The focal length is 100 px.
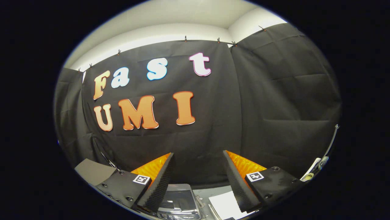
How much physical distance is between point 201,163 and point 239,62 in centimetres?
136.0

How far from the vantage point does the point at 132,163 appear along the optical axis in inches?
30.82

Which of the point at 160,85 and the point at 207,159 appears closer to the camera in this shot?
the point at 160,85

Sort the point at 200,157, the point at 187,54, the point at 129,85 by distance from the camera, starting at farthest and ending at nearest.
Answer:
the point at 200,157, the point at 187,54, the point at 129,85

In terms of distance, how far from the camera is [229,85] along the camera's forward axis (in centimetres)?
94.2

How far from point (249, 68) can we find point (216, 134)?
0.853 metres

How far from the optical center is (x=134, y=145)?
776 millimetres

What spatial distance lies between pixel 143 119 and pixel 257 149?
3.857 ft

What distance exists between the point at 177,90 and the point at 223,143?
0.755 m

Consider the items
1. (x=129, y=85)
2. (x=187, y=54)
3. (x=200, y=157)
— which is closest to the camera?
(x=129, y=85)

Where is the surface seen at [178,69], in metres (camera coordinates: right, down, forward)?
(-0.176, -0.444, 0.818)

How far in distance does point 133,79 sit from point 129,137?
2.123ft

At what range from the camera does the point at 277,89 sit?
620 millimetres

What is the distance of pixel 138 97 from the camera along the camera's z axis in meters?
0.760

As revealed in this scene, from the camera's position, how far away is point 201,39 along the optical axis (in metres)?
0.856

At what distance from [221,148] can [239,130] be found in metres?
0.310

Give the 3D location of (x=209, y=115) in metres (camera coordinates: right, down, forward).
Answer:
(0.115, 0.043, 0.913)

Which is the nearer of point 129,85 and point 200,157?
point 129,85

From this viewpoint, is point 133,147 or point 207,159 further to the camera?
point 207,159

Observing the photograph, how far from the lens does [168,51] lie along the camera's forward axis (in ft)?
2.544

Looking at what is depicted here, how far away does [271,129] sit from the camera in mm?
698

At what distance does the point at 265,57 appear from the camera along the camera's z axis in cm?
61.1

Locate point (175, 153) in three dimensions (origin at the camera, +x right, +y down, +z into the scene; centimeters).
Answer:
(-22.3, 47.1, 86.5)
